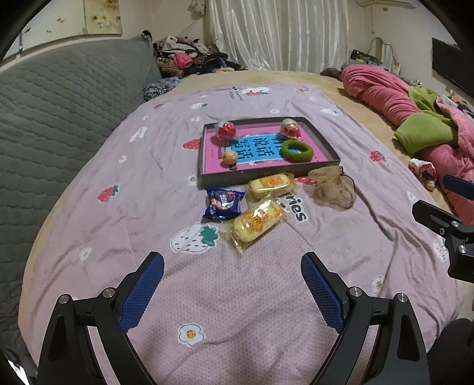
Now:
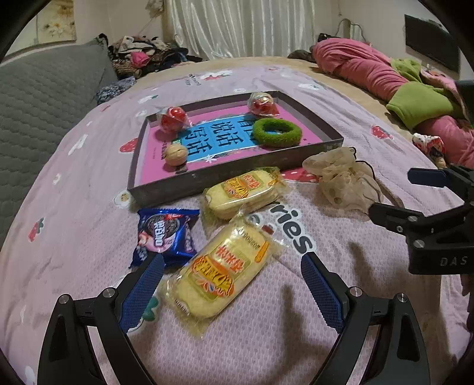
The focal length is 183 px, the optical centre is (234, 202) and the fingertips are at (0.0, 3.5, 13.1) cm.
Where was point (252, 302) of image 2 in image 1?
[270, 239]
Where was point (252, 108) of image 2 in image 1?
[282, 131]
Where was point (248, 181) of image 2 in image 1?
[275, 179]
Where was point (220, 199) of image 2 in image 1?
[258, 186]
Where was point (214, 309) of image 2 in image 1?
[252, 237]
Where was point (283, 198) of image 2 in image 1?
[294, 191]
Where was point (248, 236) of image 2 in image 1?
[272, 204]
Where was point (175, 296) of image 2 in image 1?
[232, 228]
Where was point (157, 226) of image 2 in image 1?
[221, 197]
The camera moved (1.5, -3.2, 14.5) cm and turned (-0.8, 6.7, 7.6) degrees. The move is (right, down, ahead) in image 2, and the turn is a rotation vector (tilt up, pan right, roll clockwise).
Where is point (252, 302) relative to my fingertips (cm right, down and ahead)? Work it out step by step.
Match in image 1: (270, 239)
Lens distortion: too large to triangulate
Estimated depth ≈ 12.7 cm
Right of the camera ≈ 1.4 cm
Down from the camera ≈ 7.7 cm
From the fingertips = (right, down, depth) - fingertips = (1.4, 7.7, 12.7) - (0.0, 3.5, 13.1) = (1.4, 4.2, -0.4) cm
Between the fingers? no
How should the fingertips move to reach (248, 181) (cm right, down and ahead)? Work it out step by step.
Match in image 1: (275, 179)
Lens distortion: small
Without the rotation = (275, 179) rotated by (0.8, -6.7, -7.6) degrees = (250, 173)
Parallax in y = 173 - 181 = -8 px, too small to triangulate
Estimated depth ≈ 19.3 cm
Right of the camera ≈ 1.6 cm
Down from the camera ≈ -2.3 cm
From the fingertips = (right, down, depth) - fingertips = (1.6, -2.3, 19.3) - (0.0, 3.5, 13.1) = (1.6, -5.8, 6.2) cm
Between the fingers? no
